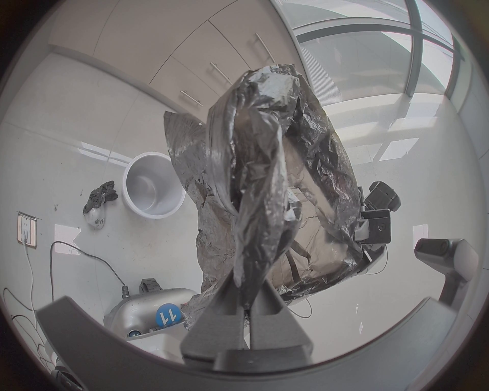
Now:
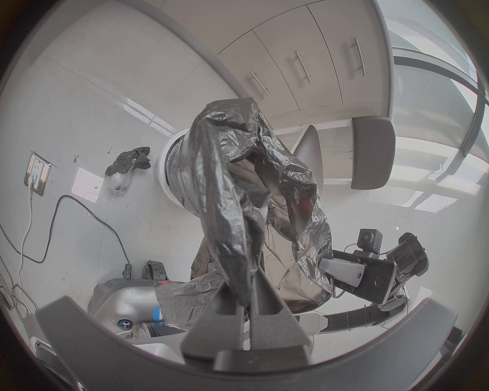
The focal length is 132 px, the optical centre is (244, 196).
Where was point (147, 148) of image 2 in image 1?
[111, 182]
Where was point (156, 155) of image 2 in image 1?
[120, 185]
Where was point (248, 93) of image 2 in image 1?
[185, 108]
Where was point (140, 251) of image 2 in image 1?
[132, 273]
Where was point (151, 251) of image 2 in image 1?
[141, 271]
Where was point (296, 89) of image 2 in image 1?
[223, 94]
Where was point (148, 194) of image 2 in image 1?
[123, 221]
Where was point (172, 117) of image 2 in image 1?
[125, 149]
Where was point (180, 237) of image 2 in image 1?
[163, 251]
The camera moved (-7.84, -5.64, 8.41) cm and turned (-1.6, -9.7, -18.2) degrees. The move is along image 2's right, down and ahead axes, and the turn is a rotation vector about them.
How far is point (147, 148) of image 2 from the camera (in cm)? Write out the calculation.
Match in image 1: (111, 182)
Lens distortion: too large to triangulate
Depth ≈ 40.9 cm
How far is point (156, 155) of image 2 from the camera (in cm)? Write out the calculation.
Match in image 1: (120, 185)
Lens distortion: too large to triangulate
Depth ≈ 45.5 cm
